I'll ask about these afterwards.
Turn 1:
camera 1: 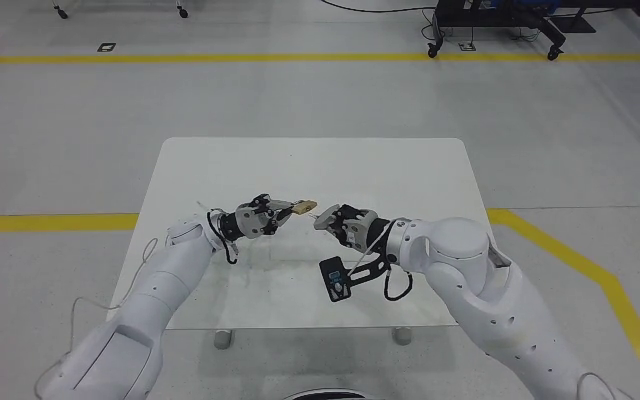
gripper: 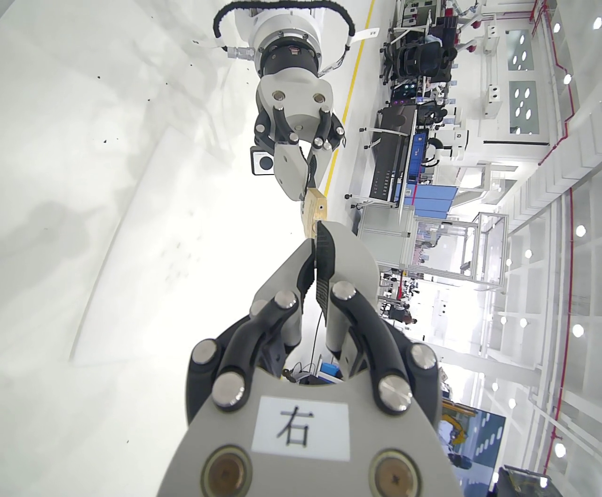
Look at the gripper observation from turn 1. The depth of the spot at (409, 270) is 2.68 metres.
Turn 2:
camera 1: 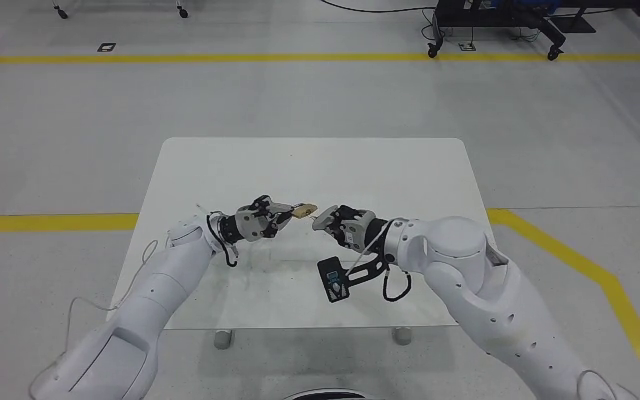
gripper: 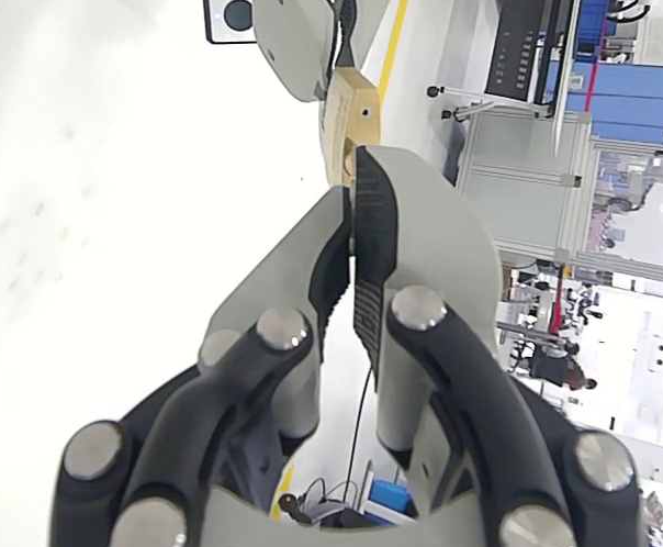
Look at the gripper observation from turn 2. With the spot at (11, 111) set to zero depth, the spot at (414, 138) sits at 2.26 metres.
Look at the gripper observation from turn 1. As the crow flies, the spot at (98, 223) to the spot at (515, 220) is 8.32 metres.
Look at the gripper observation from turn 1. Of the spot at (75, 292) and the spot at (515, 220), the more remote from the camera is the spot at (515, 220).
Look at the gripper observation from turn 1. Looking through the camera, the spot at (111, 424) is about 0.26 metres away.
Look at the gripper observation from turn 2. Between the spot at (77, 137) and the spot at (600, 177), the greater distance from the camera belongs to the spot at (600, 177).
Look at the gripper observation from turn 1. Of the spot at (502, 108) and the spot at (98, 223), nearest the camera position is the spot at (98, 223).
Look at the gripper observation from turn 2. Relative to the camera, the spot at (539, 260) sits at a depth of 2.94 metres.
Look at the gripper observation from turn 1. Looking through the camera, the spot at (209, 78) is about 0.33 metres away.
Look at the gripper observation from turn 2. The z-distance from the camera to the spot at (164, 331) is 0.43 metres.
